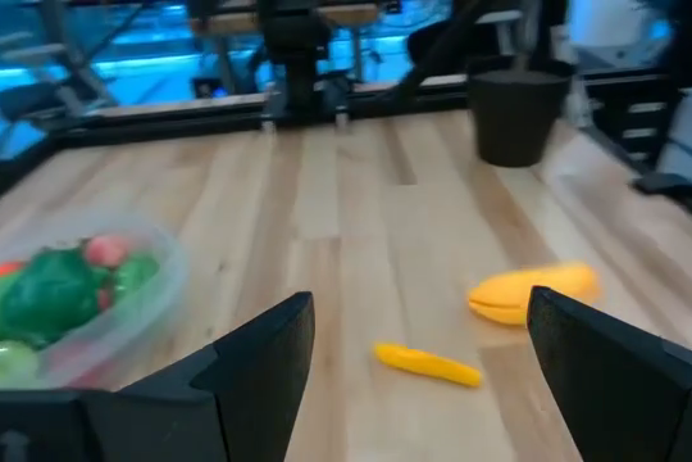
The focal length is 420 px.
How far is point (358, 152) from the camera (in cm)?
53.5
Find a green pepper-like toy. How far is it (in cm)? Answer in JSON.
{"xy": [50, 299], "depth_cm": 23.5}
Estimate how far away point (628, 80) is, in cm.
65.7
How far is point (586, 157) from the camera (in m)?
0.486
